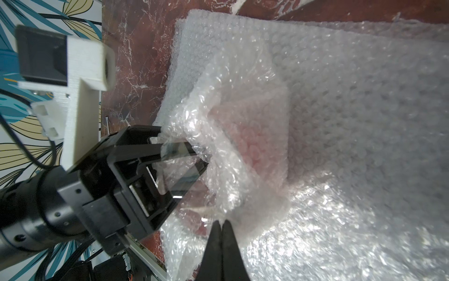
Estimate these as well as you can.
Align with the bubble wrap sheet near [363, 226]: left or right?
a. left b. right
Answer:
b.
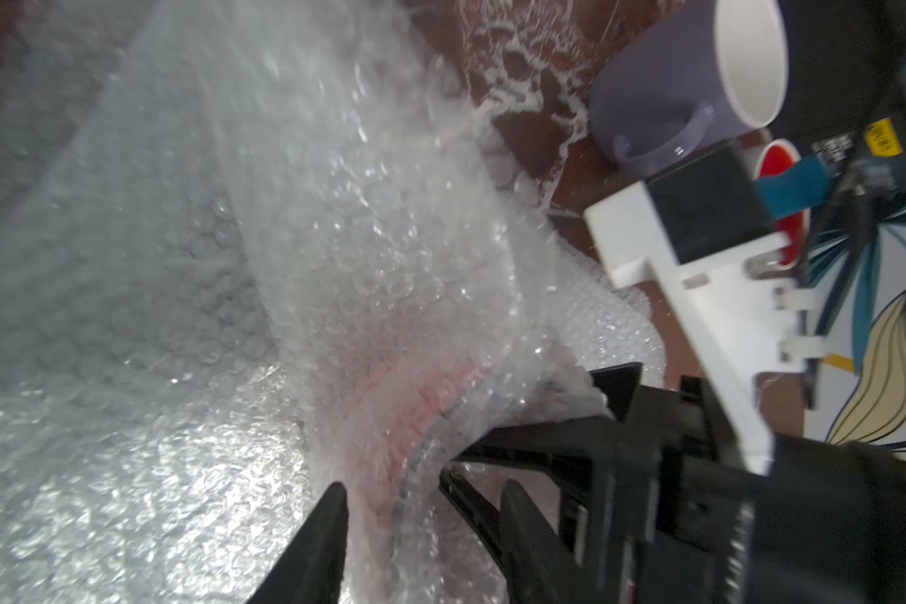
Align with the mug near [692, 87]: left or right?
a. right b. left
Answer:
a.
